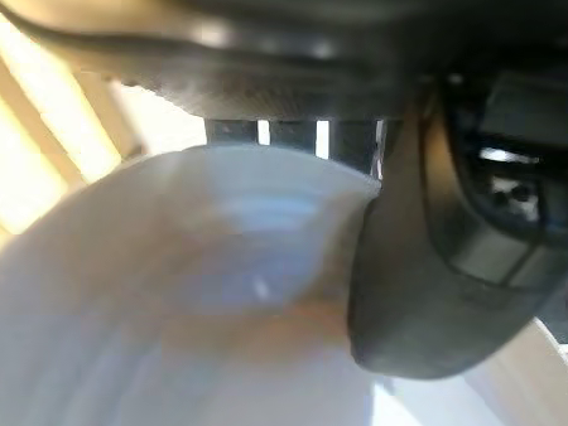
How far is point column 174, row 232 from where the picture was taken?
a) 4.5 cm
b) 9.8 cm
b
Would point column 99, row 403 be more than 20 cm from the camera in this shot?
a) Yes
b) No
b
Can you see whether point column 389, row 143 or point column 293, row 393 is farther from the camera?
a) point column 389, row 143
b) point column 293, row 393
b
Find the depth of point column 542, row 356.
a) 4.9 cm
b) 39.4 cm
c) 9.9 cm
d) 19.7 cm
c
Along the viewing direction, how far away is point column 413, row 149?
a) 5.0 cm
b) 8.7 cm
a
I'd like the distance from the camera to point column 70, row 402.
a) 21.2 cm
b) 37.0 cm
c) 12.2 cm
c
I need the actual distance from point column 174, row 232 to point column 413, row 149, not the on-screen one.
a) 2.1 cm
b) 11.8 cm
c) 3.7 cm
d) 6.6 cm
d
